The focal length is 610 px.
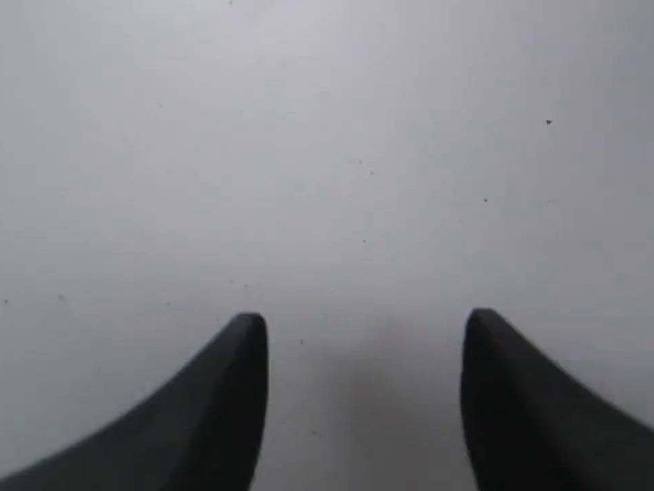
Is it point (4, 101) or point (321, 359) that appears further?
point (321, 359)

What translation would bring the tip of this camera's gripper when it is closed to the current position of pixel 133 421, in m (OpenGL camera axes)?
(-0.032, 0.000, 0.042)

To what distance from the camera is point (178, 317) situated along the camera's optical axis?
0.651 feet

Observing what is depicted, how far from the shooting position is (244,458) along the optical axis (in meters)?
0.105

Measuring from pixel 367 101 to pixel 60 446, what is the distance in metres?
0.147

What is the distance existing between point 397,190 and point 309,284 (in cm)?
4.1

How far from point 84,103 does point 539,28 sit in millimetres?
138

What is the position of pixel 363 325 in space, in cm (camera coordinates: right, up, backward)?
(1.2, -2.6, -20.5)

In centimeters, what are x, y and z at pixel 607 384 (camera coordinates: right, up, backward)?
(9.9, -4.9, -21.7)

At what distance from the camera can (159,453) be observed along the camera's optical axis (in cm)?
7.2

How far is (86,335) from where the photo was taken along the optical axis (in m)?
0.197

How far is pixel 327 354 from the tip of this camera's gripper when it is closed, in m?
0.085

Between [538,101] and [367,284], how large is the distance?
80 millimetres

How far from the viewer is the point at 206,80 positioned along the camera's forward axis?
7.07 inches

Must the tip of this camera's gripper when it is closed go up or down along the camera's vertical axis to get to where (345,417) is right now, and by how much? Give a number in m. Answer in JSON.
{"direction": "down", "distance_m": 0.036}

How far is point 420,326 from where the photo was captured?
0.206m

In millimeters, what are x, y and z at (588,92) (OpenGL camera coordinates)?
(83, 48, -190)

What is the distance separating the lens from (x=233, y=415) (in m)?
0.096

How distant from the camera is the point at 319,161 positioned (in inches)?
7.44

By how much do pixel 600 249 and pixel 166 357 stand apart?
14.7 centimetres

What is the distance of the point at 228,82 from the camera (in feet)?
0.592

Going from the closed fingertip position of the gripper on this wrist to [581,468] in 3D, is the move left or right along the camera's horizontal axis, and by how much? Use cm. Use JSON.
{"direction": "right", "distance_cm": 1.9}

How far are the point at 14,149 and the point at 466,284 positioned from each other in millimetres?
144
